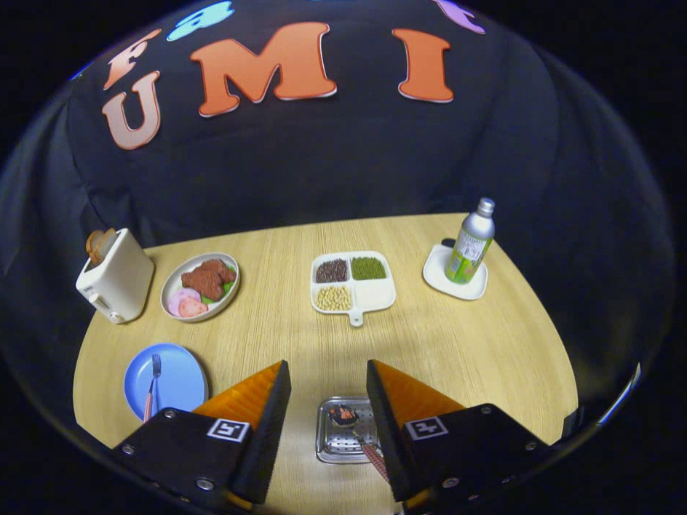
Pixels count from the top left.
**Question:** What distance separates the pale wood table near 453,346 from the camera? Round it.
**Answer:** 34 centimeters.

**Question:** So how far away from us is the blue plate near 177,372 in this picture? Round it.
**Answer:** 30 centimeters.

**Question:** From this vantage point, how far off is the white coaster near 439,277? Round it.
**Answer:** 46 centimeters.

**Question:** What's the distance to the white divided dish near 375,294 from the camera position? Round it.
**Answer:** 43 centimeters.

